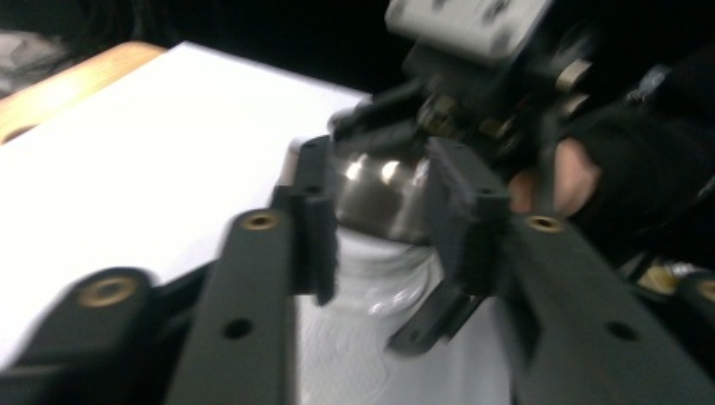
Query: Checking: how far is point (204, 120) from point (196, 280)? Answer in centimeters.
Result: 40 centimeters.
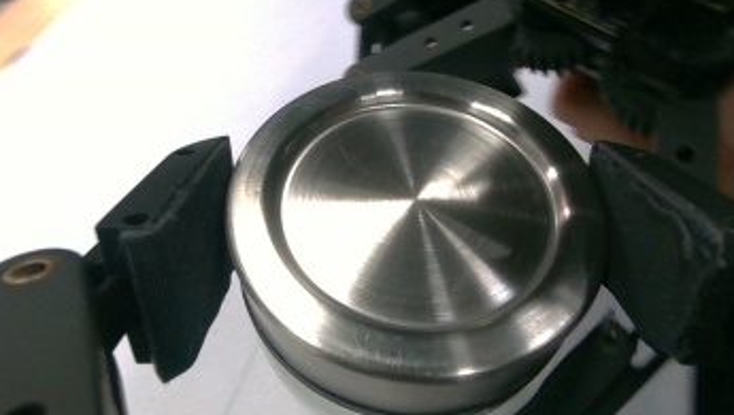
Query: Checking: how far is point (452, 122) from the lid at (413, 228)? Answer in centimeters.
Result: 3 centimeters.
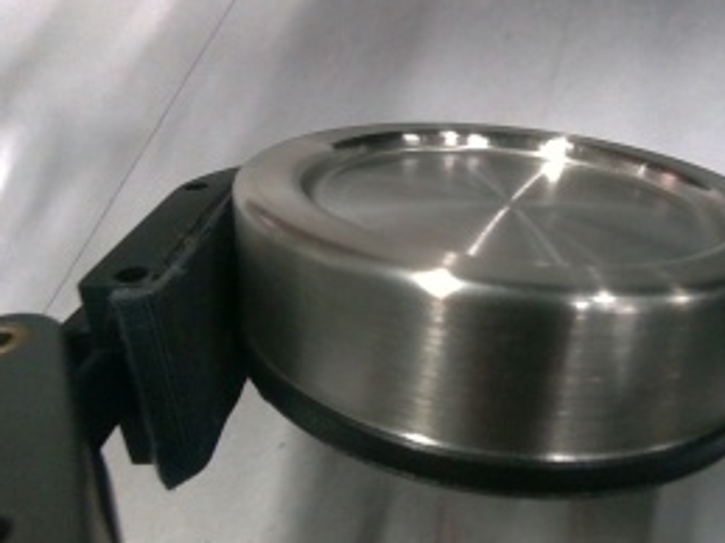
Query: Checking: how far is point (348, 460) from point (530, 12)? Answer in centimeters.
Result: 12 centimeters.
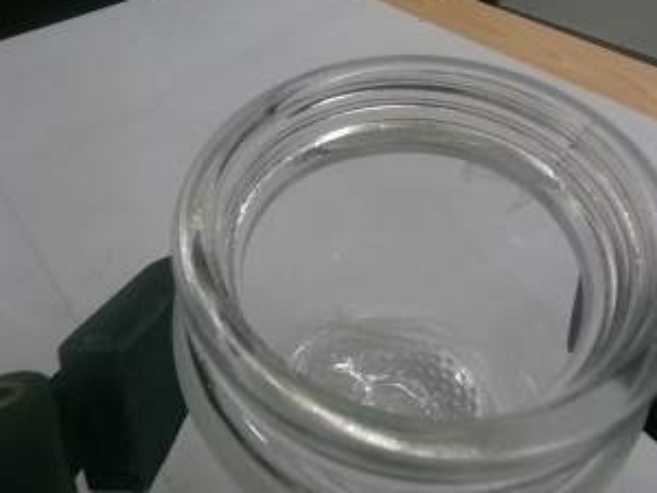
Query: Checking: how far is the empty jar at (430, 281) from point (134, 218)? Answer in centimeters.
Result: 14 centimeters.
